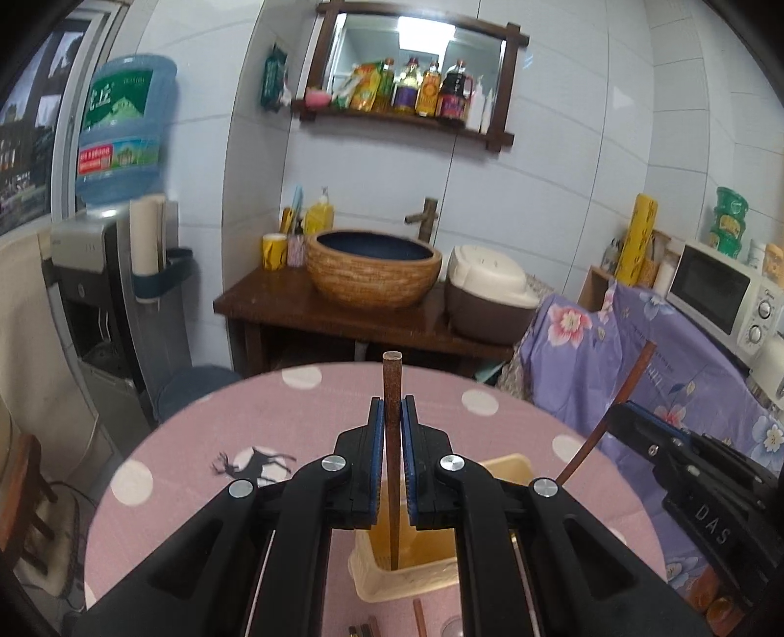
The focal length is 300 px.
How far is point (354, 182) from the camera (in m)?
0.97
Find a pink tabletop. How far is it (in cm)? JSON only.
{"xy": [304, 422], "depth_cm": 41.3}
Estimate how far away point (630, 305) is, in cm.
80.9
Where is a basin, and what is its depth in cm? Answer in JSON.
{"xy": [375, 267], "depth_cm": 67.5}
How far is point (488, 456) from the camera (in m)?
0.41
